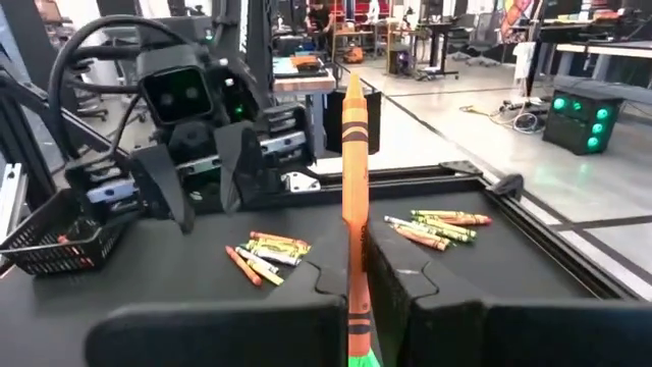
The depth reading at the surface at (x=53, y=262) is 41 cm.
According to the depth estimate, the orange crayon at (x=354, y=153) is 11 cm from the camera.
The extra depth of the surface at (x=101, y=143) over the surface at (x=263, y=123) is 22 cm.
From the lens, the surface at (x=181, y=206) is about 21 cm away.
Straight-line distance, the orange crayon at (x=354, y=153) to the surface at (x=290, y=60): 204 cm.
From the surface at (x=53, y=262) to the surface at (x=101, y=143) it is 18 cm.
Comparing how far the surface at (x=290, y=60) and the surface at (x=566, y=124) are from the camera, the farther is the surface at (x=566, y=124).
